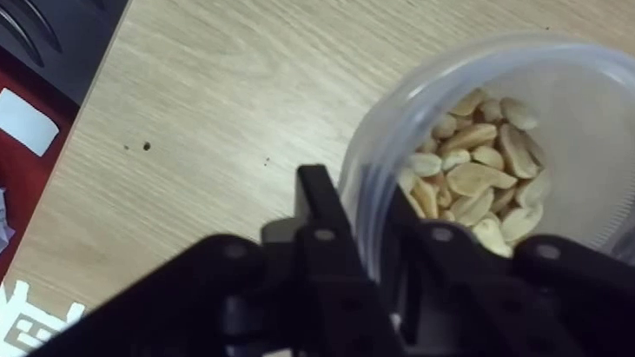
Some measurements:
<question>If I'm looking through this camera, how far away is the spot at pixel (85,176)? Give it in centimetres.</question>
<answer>46.9</answer>
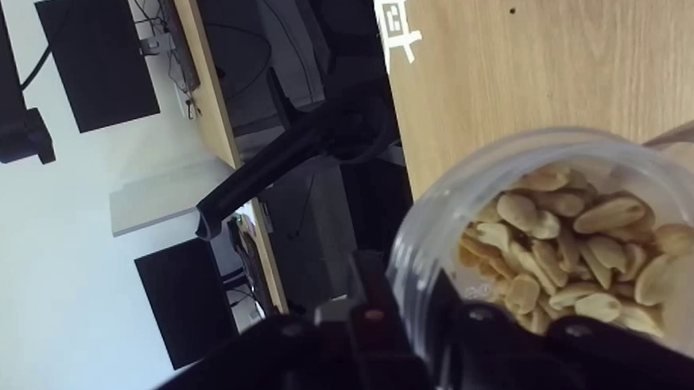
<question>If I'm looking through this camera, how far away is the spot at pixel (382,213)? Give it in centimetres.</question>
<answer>351.6</answer>
